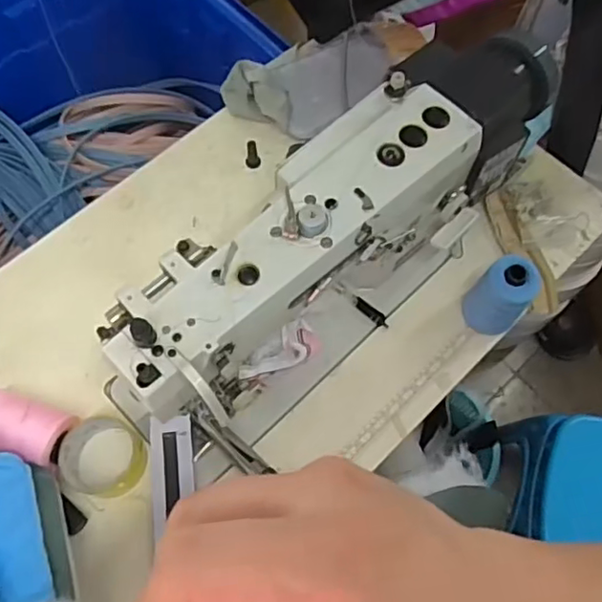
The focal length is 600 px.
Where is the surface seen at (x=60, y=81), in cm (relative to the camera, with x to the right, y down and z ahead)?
(-51.6, -47.1, 128.9)

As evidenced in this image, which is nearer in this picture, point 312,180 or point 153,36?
point 312,180

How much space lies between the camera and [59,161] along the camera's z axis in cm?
126.6

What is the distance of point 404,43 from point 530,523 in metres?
0.787

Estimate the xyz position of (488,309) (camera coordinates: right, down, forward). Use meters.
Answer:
(0.223, 0.010, 0.714)

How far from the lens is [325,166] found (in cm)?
61.3

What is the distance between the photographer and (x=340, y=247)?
587 millimetres

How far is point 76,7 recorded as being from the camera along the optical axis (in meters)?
1.246

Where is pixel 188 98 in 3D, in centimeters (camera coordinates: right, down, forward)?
(-25.9, -46.5, 138.2)

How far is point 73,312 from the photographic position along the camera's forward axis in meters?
0.777

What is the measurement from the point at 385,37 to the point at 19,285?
2.055 ft

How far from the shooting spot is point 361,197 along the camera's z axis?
0.594 m

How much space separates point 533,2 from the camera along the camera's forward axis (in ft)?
3.514

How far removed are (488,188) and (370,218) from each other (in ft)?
0.799

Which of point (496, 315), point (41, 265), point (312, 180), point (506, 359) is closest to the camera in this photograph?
point (312, 180)

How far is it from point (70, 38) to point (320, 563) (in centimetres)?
135.5

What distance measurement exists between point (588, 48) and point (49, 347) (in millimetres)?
819

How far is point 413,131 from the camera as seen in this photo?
0.626 meters

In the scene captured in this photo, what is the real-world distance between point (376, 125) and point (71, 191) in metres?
0.862

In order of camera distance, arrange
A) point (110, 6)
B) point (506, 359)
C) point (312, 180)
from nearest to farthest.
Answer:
point (312, 180) < point (110, 6) < point (506, 359)

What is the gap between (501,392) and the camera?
4.576 ft

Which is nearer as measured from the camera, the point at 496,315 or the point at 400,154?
the point at 400,154
